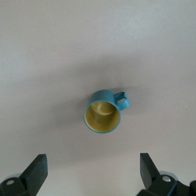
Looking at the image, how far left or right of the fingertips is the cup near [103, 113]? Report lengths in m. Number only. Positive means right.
0.011

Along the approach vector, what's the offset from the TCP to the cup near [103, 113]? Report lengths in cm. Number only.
28.8

